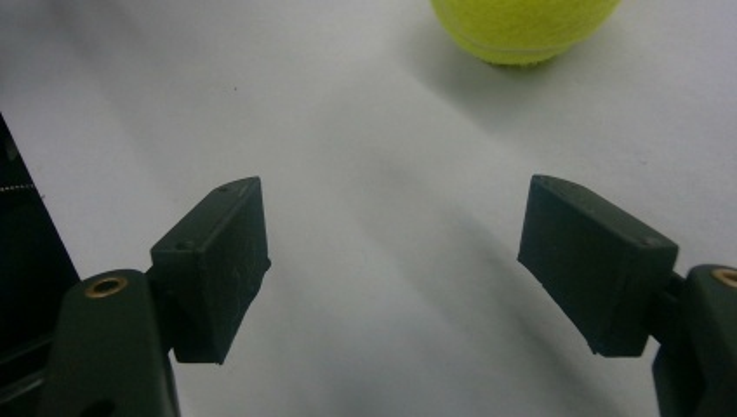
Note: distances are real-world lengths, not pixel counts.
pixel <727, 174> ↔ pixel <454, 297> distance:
10 cm
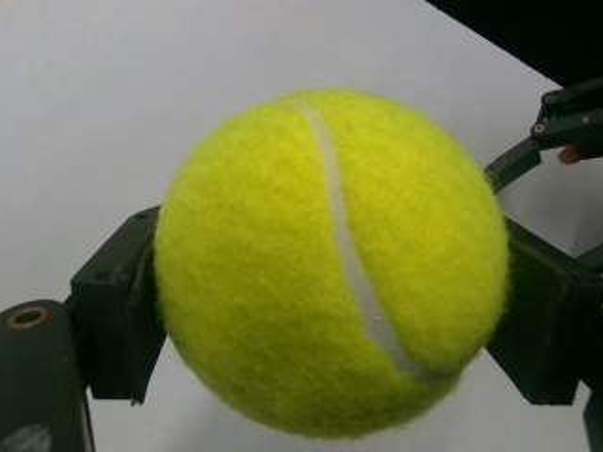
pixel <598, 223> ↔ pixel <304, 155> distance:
37 cm
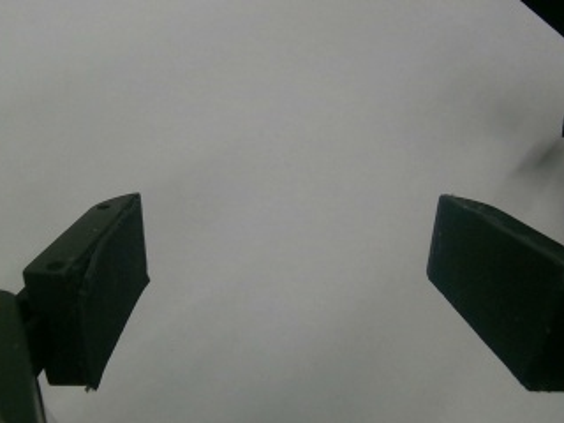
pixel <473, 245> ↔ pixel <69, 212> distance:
18 cm
